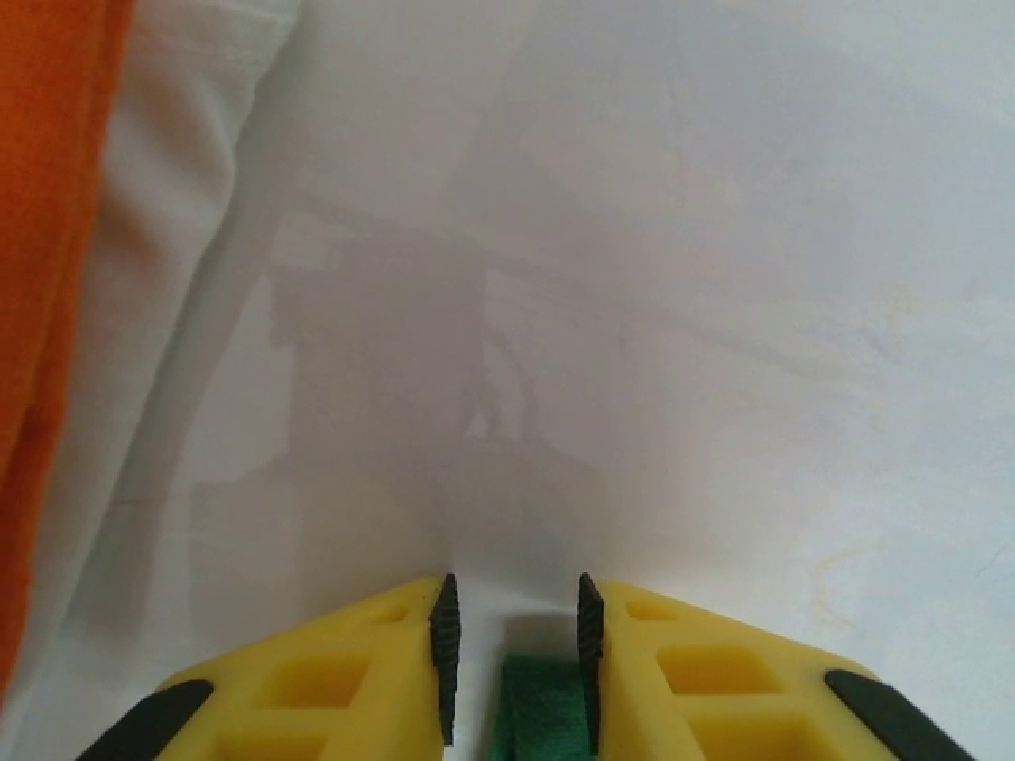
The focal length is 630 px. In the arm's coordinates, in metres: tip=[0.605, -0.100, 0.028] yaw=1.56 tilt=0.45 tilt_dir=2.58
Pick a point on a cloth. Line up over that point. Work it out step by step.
Cloth: at (541, 725)
Spot straight below the gripper: (518, 610)
Error right in the picture: about 0.003 m
Error up in the picture: about -0.019 m
Picture right, in the arm's axes = (cos(yaw), sin(yaw)) = (cos(1.56), sin(1.56)) = (0.011, 1.000)
Picture up, in the arm's axes = (-sin(yaw), cos(yaw)) = (-1.000, 0.011)
Move = error right * picture right + error up * picture up = 0.003 * (0.011, 1.000) + (-0.019) * (-1.000, 0.011) = (0.019, 0.003) m
Goal = tip + move = (0.605, -0.100) + (0.019, 0.003) = (0.624, -0.097) m
Distance to move = sqrt(0.019^2 + 0.003^2) = 0.019 m
Lined up before the move (within 0.02 m)? 0.019 < 0.02, so yes
